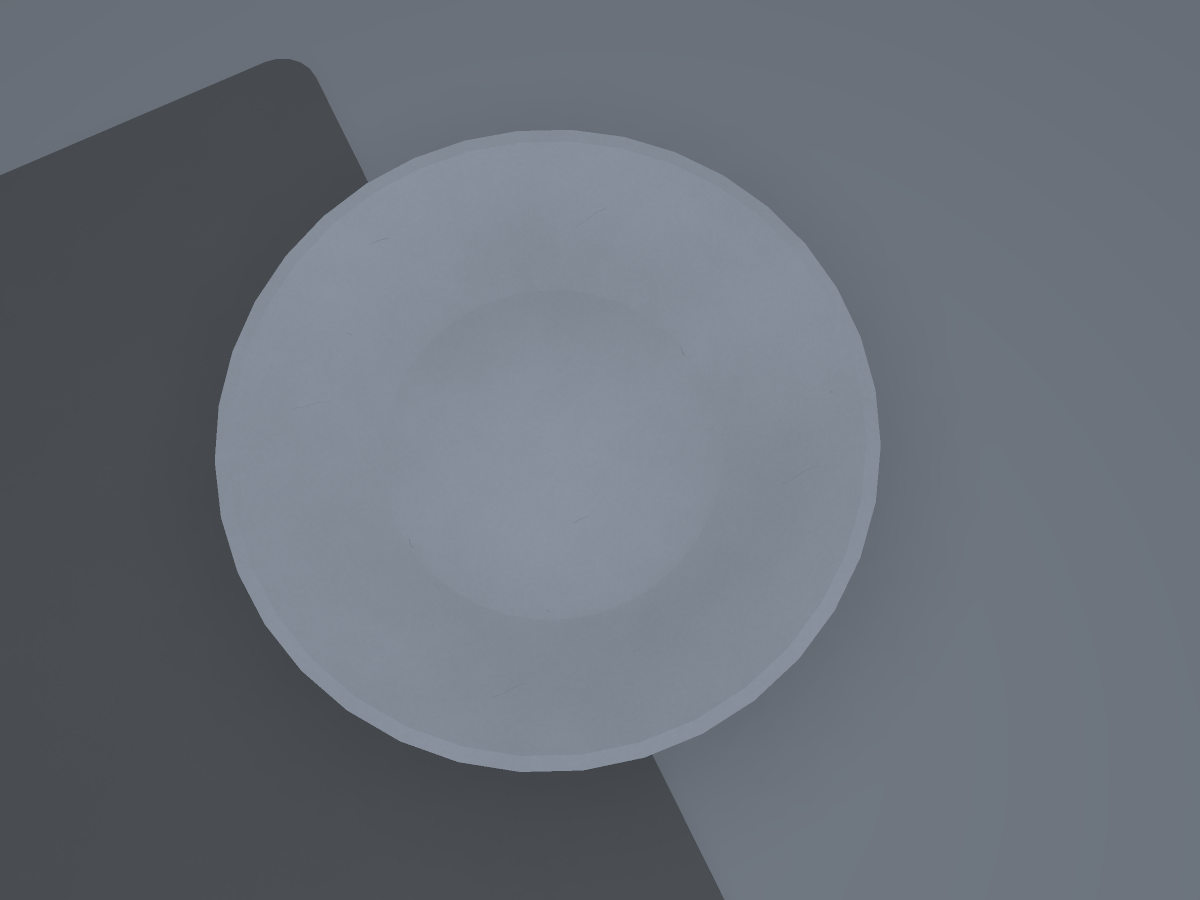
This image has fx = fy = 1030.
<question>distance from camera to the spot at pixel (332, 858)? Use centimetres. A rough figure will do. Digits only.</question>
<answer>22</answer>
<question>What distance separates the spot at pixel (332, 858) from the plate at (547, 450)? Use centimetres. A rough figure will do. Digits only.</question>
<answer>10</answer>
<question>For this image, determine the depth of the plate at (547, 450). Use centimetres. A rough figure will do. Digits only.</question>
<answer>24</answer>
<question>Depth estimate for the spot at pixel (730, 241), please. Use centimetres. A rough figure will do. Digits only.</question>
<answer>23</answer>
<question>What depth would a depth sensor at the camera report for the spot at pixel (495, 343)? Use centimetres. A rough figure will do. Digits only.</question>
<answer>24</answer>
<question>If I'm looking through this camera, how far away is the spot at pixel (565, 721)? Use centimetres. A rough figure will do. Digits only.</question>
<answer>21</answer>
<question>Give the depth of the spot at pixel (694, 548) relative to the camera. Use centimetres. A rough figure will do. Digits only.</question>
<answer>23</answer>
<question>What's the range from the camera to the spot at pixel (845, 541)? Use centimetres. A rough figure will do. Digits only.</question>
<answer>21</answer>
